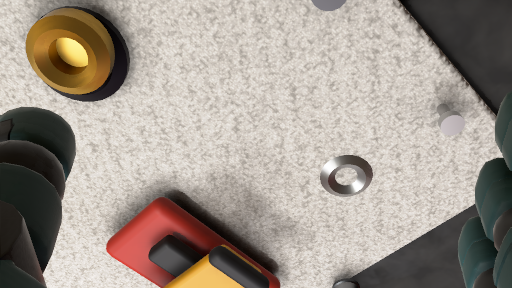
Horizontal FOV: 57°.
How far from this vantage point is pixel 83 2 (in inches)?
15.09

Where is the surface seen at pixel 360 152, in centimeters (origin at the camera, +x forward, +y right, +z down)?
(45.2, 10.0, 0.8)

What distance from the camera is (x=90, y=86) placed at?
391 millimetres

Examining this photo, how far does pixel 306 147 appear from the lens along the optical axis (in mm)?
451

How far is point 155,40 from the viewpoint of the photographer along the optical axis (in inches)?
15.70

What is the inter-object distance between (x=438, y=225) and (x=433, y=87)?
17.9 centimetres

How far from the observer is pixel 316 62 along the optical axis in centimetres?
40.4

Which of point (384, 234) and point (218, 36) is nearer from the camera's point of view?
point (218, 36)

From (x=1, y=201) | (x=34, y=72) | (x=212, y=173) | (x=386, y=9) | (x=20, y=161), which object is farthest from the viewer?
(x=212, y=173)

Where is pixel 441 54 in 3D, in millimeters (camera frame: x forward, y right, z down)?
(398, 156, -75)

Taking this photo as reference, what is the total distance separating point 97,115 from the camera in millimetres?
441

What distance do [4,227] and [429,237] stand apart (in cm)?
49.2

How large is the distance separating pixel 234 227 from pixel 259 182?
0.067 meters

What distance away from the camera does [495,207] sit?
0.159m

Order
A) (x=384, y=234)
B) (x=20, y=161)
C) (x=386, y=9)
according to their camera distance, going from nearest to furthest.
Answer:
(x=20, y=161)
(x=386, y=9)
(x=384, y=234)

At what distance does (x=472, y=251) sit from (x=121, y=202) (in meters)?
0.390

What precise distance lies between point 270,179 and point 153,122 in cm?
12.8

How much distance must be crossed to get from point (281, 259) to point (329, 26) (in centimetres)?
27.2

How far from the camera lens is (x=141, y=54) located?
0.406 m

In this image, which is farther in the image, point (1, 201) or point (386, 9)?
point (386, 9)

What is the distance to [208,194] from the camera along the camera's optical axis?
1.598 feet

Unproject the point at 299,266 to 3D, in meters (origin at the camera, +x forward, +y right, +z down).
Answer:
(0.539, 0.050, 0.140)

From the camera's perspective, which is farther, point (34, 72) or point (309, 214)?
point (309, 214)
